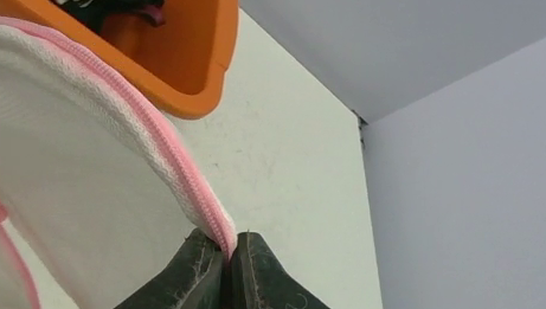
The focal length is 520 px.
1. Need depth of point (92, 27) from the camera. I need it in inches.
15.1 inches
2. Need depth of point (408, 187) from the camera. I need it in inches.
32.6 inches
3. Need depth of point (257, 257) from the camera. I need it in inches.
4.5 inches
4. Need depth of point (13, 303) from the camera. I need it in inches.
10.7 inches
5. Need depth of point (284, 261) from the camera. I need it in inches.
21.9 inches
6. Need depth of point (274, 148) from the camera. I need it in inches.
25.2 inches
